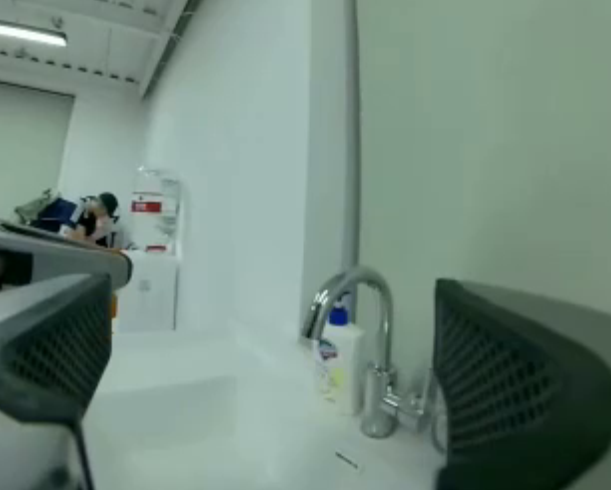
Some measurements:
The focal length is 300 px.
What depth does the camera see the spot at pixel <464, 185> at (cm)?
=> Close to 52 centimetres.
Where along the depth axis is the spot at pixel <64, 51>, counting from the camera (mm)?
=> About 2425 millimetres.
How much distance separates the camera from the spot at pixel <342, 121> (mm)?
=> About 704 millimetres.
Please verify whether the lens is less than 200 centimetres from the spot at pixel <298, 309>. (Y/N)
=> Y
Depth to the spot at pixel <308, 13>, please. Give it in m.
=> Roughly 0.61 metres from the viewpoint.
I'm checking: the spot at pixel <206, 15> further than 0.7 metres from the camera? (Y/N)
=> Y
